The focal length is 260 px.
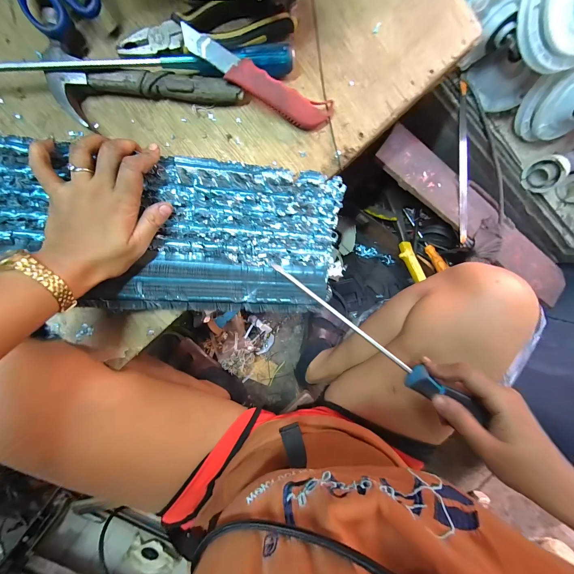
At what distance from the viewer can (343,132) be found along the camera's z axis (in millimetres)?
317

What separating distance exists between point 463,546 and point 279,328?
1.737 feet

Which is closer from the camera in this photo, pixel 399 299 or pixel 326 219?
pixel 326 219

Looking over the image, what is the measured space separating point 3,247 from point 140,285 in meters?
0.133

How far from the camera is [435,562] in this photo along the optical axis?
14.7 centimetres

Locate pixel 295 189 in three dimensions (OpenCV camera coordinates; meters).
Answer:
(0.010, -0.113, 0.299)

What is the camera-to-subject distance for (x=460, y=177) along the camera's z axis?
0.455 meters

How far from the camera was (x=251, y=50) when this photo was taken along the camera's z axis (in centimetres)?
27.2

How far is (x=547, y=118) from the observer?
427mm

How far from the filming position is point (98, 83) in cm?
27.1

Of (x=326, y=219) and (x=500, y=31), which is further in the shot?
(x=500, y=31)

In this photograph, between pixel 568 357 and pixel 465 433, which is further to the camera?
pixel 568 357

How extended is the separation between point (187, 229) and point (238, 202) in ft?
0.216

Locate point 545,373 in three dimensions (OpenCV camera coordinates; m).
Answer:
(0.498, 0.168, 0.498)

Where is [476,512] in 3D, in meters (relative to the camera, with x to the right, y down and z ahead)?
(0.142, 0.170, 0.194)

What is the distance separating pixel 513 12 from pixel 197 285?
55.5cm

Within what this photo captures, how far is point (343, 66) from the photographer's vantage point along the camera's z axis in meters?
0.307

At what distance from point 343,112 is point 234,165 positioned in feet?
0.499

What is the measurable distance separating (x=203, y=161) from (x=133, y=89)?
4.13 inches

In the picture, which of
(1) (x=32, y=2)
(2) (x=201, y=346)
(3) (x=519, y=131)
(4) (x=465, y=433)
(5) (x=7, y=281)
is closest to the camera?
(5) (x=7, y=281)

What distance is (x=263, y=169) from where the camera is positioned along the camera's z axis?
0.291 metres

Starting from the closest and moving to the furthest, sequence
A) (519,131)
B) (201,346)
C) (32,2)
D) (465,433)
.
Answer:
(465,433) < (32,2) < (519,131) < (201,346)

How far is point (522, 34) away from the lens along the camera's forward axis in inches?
13.62
